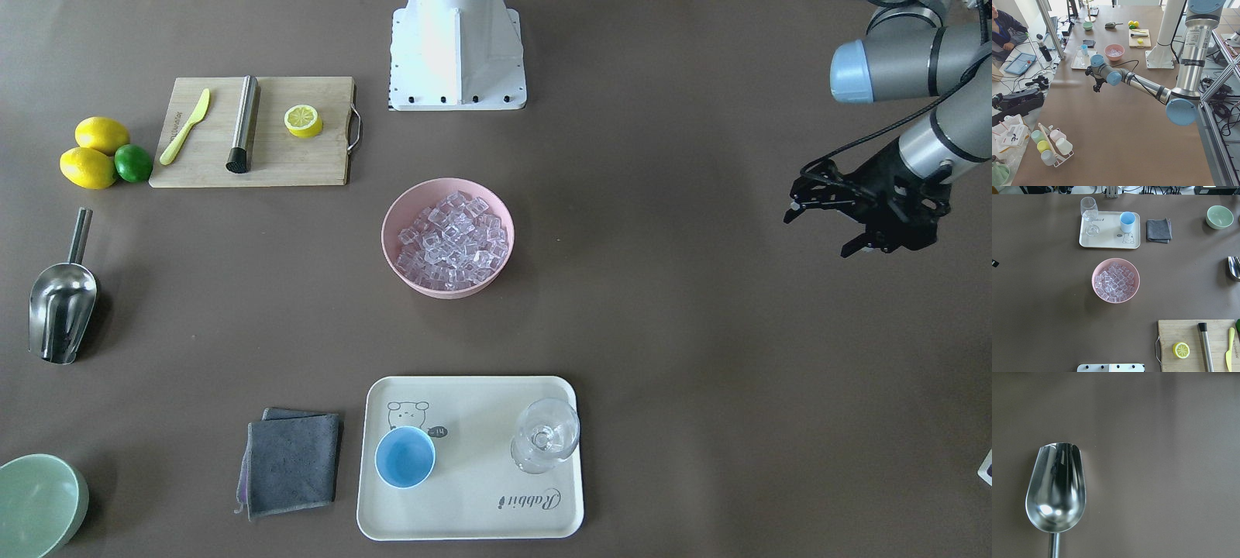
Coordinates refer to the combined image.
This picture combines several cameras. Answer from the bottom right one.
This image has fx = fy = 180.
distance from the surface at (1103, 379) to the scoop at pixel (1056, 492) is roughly 8.3 inches
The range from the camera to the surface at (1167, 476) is 12.3 inches.
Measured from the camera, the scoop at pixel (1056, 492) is 11.6 inches away.
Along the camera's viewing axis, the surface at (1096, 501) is 12.7 inches out.
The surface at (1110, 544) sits 12.8 inches from the camera.
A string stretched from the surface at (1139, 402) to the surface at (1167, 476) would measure 5.4 inches.
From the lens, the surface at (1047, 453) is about 11.9 inches away.
